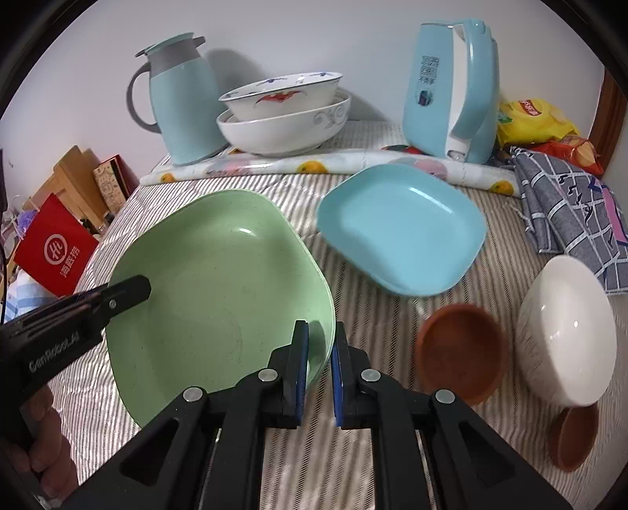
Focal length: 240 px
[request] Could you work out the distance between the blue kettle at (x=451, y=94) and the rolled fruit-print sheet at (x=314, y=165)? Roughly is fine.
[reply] 20 cm or so.
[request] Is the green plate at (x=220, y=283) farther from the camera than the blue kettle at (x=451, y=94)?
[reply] Nope
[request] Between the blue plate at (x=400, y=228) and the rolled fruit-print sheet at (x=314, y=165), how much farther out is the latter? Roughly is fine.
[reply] By about 5 cm.
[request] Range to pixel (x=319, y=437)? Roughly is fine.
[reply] Maybe 14 cm.
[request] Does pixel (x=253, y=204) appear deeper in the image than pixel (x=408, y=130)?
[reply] Nope
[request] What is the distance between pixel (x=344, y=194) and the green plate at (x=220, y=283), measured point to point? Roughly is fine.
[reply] Looks like 15 cm.
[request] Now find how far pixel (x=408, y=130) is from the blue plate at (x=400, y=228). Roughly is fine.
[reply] approx 18 cm
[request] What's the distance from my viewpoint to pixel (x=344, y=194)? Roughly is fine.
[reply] 23 cm or so.
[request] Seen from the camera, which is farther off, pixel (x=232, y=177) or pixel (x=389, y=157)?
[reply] Pixel (x=232, y=177), by depth.
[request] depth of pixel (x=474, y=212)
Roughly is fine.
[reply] Pixel (x=474, y=212) sits about 19 cm away.
